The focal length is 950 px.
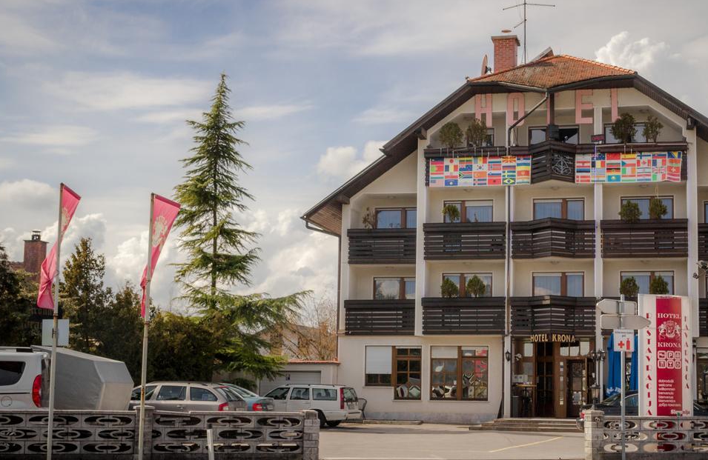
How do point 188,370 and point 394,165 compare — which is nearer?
point 188,370

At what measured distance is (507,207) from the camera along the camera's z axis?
39.5m

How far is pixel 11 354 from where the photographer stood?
18.8m

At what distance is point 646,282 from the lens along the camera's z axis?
38623 mm

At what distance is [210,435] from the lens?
55.0ft

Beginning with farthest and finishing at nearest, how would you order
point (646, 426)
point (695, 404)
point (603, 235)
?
point (603, 235) → point (695, 404) → point (646, 426)

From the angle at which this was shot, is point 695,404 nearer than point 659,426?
No

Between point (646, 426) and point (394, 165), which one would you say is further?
point (394, 165)

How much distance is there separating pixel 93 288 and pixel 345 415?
30.9 ft

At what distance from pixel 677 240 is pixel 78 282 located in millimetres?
22914

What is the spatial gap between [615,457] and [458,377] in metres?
20.6

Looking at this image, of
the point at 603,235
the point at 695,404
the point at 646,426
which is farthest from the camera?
the point at 603,235

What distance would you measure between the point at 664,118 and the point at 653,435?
22853 mm

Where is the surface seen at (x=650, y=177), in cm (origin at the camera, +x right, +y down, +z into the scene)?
(1199, -213, 3782)

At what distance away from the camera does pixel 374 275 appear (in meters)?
42.0

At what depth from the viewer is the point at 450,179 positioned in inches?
1570

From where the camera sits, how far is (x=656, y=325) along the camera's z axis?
20935 mm

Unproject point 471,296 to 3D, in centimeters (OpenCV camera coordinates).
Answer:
(489, 279, 3928)

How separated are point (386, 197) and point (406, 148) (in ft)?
8.08

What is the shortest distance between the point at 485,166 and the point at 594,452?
71.8 ft

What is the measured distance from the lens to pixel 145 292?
17352mm

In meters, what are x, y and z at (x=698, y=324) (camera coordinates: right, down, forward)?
(13.53, 3.69, 36.48)

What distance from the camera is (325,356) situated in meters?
68.7
